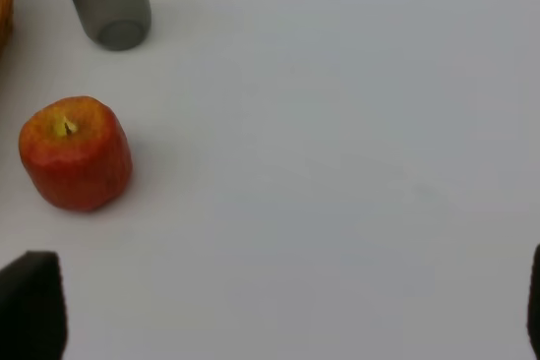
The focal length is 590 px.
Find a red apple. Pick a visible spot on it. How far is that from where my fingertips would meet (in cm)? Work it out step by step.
Where the fingertips would meet: pixel (299, 280), depth ≈ 12.0 cm
Red apple: pixel (75, 155), depth ≈ 39.1 cm
Ahead = object depth - fingertip depth = 39.1 - 12.0 = 27.1 cm
Right of the fingertips ≈ -13.7 cm
Down from the fingertips ≈ -1.2 cm
Total distance = √(ahead² + right² + down²) = √(27.1² + (-13.7)² + (-1.2)²) = 30.4 cm
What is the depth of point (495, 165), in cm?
44.7
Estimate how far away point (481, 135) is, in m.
0.467
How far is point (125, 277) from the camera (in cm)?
39.8
